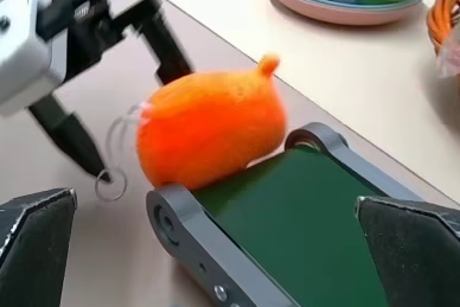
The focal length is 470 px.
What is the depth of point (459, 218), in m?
0.075
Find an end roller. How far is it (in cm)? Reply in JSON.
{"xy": [167, 206], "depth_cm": 23.5}
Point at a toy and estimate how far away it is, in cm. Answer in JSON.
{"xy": [211, 128], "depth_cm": 24.4}
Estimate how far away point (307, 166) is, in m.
0.263
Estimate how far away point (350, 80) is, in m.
0.445
